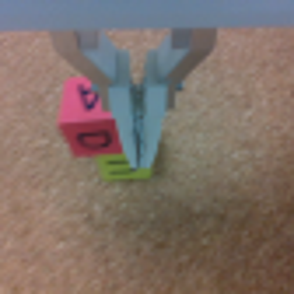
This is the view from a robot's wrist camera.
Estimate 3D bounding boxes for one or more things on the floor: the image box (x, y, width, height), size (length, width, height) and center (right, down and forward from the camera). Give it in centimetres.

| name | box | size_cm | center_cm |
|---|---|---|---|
| yellow-green letter block | [94, 154, 56, 28] | [4.6, 1.6, 3.0] | [-2.2, 1.3, 25.2] |

